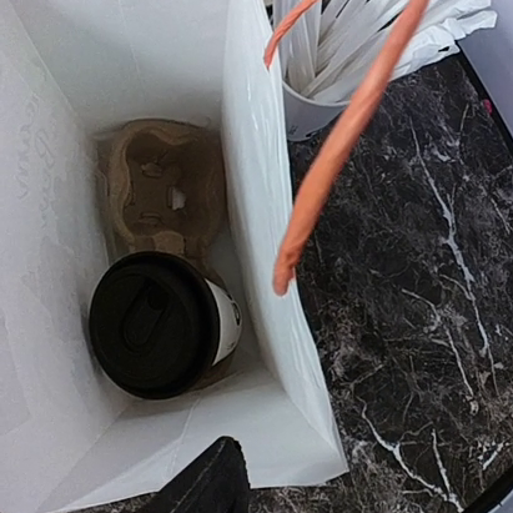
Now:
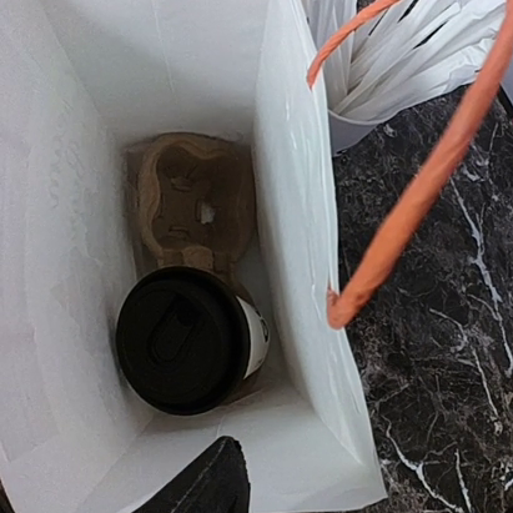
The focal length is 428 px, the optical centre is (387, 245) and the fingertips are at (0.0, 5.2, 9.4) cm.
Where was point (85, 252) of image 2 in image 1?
[56, 240]
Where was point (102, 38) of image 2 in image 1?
[68, 26]
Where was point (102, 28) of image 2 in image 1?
[68, 16]
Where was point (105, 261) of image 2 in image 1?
[76, 249]
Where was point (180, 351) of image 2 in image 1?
[151, 335]
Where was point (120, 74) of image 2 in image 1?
[87, 62]
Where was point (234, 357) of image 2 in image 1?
[204, 340]
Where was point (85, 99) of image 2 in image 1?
[53, 87]
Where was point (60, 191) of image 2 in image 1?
[29, 180]
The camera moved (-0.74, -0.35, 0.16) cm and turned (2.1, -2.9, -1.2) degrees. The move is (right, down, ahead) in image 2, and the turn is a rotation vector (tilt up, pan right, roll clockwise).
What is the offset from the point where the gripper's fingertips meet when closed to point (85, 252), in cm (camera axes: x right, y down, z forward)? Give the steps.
Same point in image 1: (56, 240)
Lens distortion: too large to triangulate
Estimated depth ≈ 19.8 cm
Right of the camera ≈ -16.9 cm
Down from the camera ≈ 0.4 cm
From the fingertips = (right, down, depth) - fingertips = (-16.9, 0.4, 19.8) - (0.0, 5.2, 9.4) = (-16.9, -4.8, 10.4) cm
Between the fingers? no
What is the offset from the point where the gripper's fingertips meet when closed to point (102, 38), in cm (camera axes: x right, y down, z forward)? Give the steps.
Same point in image 1: (68, 26)
Lens distortion: too large to triangulate
Estimated depth ≈ 16.1 cm
Right of the camera ≈ -14.0 cm
Down from the camera ≈ -10.2 cm
From the fingertips = (right, down, depth) - fingertips = (-14.0, -10.2, 16.1) - (0.0, 5.2, 9.4) = (-14.0, -15.4, 6.7) cm
Between the fingers? no
